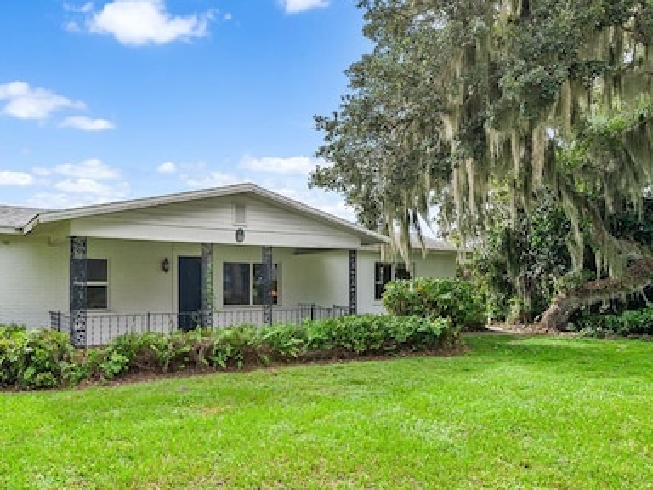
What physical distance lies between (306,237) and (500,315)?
7.69 metres

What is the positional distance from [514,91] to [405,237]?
3.92 m

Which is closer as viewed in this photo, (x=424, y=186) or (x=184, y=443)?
(x=184, y=443)

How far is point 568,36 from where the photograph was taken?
9.50m

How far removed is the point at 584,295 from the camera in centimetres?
1444

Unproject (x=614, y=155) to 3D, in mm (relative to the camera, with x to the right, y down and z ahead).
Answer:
(6376, -1974, 12787)

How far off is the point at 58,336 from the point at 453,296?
771cm

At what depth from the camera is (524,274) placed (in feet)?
52.1

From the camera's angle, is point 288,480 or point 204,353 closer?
point 288,480

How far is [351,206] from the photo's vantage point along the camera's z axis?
13.2m

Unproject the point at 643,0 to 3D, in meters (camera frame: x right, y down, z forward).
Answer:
(5.25, -4.10, 9.79)

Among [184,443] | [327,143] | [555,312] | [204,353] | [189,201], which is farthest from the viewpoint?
[555,312]

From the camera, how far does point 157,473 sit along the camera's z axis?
3532mm

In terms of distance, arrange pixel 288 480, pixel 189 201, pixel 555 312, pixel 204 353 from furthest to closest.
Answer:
pixel 555 312 → pixel 189 201 → pixel 204 353 → pixel 288 480

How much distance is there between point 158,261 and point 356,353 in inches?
215

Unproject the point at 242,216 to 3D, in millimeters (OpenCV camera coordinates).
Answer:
(-1905, -610, 11067)

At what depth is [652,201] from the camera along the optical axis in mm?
15218

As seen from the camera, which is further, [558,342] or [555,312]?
[555,312]

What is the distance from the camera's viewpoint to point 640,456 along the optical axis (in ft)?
14.6

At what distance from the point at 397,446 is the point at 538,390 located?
3208 millimetres

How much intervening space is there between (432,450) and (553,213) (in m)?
12.2

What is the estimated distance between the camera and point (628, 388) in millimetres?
7151

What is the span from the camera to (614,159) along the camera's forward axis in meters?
12.9
